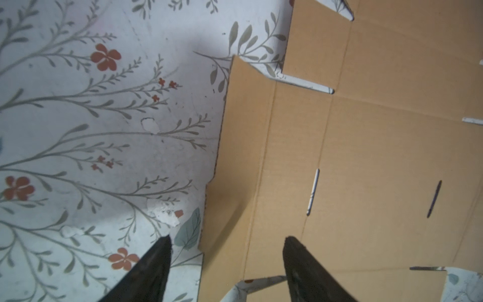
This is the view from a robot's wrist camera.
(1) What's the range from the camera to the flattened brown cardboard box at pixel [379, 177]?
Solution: Approx. 0.142 m.
